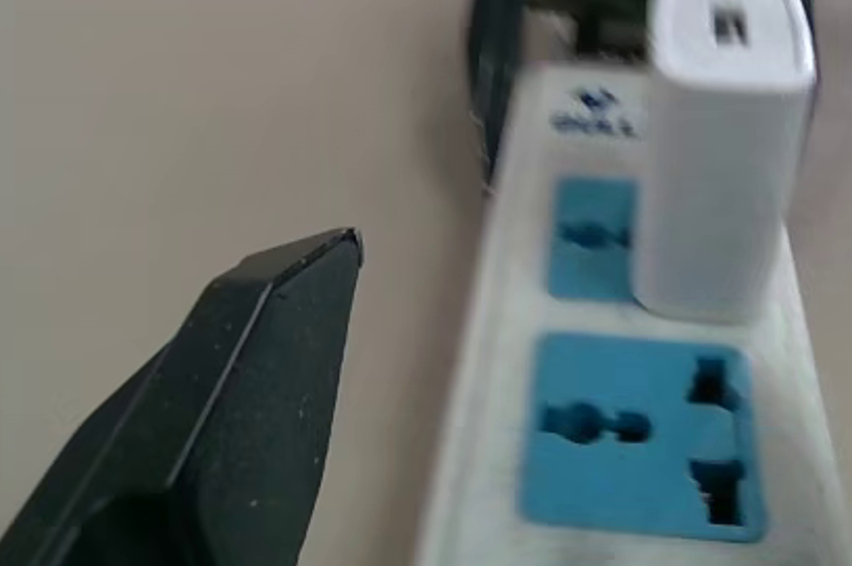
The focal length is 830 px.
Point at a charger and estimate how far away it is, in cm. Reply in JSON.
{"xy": [725, 142], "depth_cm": 11.7}
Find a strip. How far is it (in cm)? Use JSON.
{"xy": [619, 485], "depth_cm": 10.6}
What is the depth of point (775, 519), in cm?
10.2
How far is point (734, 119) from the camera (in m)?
0.115
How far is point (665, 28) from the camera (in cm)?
12.2
